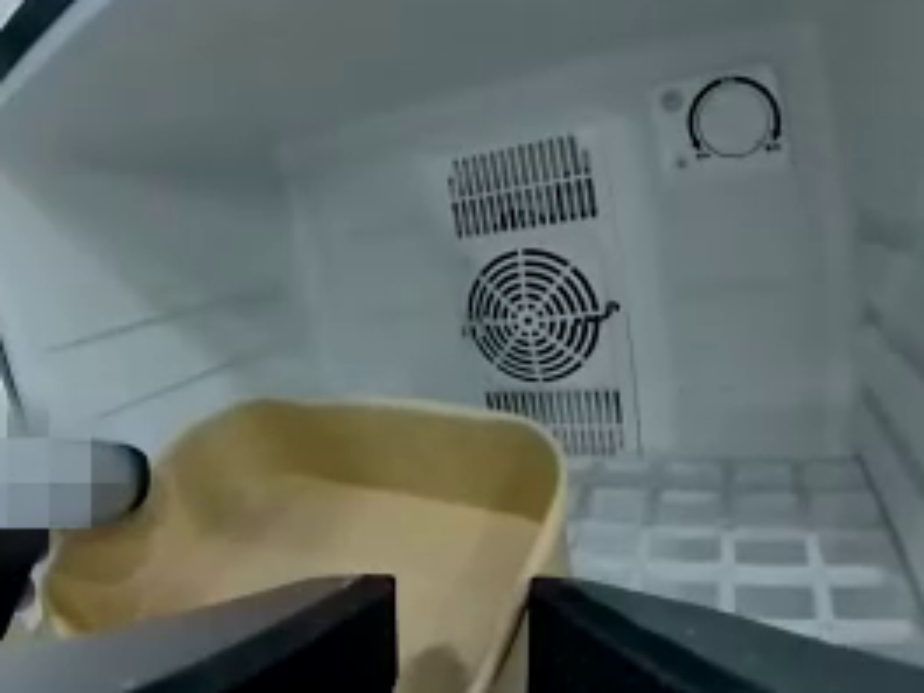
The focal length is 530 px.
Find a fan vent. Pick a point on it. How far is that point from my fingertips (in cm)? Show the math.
Where the fingertips would meet: at (426, 575), depth ≈ 10.7 cm
Fan vent: at (533, 306), depth ≈ 30.2 cm
Ahead = object depth - fingertip depth = 30.2 - 10.7 = 19.5 cm
Right of the fingertips ≈ 5.0 cm
Down from the fingertips ≈ -6.5 cm
Distance = sqrt(ahead^2 + right^2 + down^2) = sqrt(19.5^2 + 5.0^2 + (-6.5)^2) = 21.2 cm
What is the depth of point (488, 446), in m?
0.150
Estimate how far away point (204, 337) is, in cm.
30.7
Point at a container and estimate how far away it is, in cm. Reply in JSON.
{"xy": [334, 498], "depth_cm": 17.9}
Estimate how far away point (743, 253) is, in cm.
25.3
